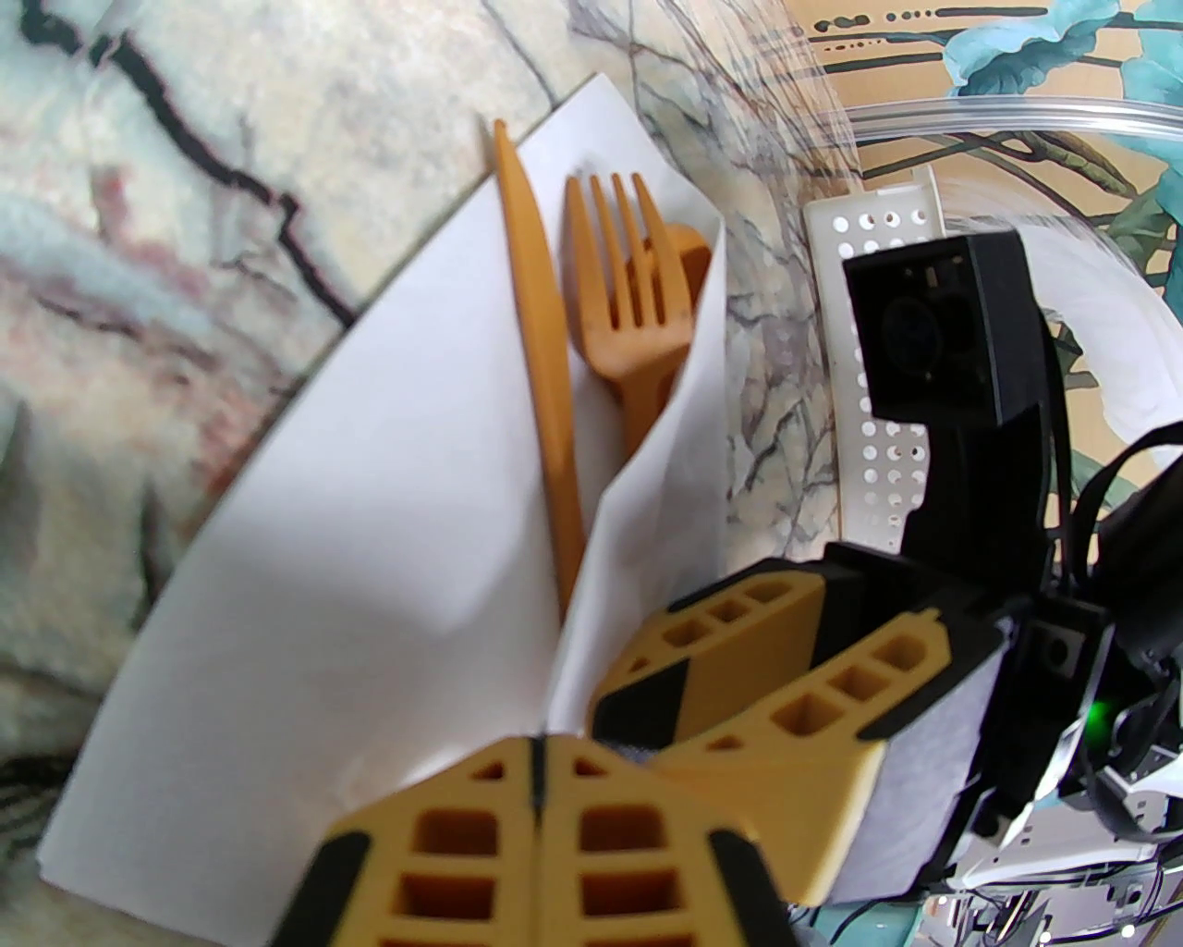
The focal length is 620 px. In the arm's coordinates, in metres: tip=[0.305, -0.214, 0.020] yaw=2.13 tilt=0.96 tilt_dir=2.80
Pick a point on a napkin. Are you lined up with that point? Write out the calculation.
Napkin: at (387, 517)
Spot straight below the gripper: (453, 721)
Error right in the picture ≈ -0.013 m
Error up in the picture ≈ 0.036 m
Picture right, in the arm's axes = (cos(yaw), sin(yaw)) = (cos(2.13), sin(2.13)) = (-0.531, 0.848)
Picture up, in the arm's axes = (-sin(yaw), cos(yaw)) = (-0.848, -0.531)
Move = error right × picture right + error up × picture up = -0.013 × (-0.531, 0.848) + 0.036 × (-0.848, -0.531) = (-0.024, -0.030) m
New position = tip + move = (0.305, -0.214) + (-0.024, -0.030) = (0.281, -0.244) m
Length of the move = √((-0.024)² + (-0.030)²) = 0.038 m
Lined up (within 0.02 m)? 0.038 ≥ 0.02, so no
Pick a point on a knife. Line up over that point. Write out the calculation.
Knife: at (542, 369)
Spot straight below the gripper: (453, 721)
Error right in the picture ≈ 0.018 m
Error up in the picture ≈ 0.063 m
Picture right, in the arm's axes = (cos(yaw), sin(yaw)) = (cos(2.13), sin(2.13)) = (-0.531, 0.848)
Picture up, in the arm's axes = (-sin(yaw), cos(yaw)) = (-0.848, -0.531)
Move = error right × picture right + error up × picture up = 0.018 × (-0.531, 0.848) + 0.063 × (-0.848, -0.531) = (-0.063, -0.018) m
New position = tip + move = (0.305, -0.214) + (-0.063, -0.018) = (0.242, -0.232) m
Length of the move = √((-0.063)² + (-0.018)²) = 0.066 m
Lined up to begin with (within 0.02 m)? 0.066 ≥ 0.02, so no
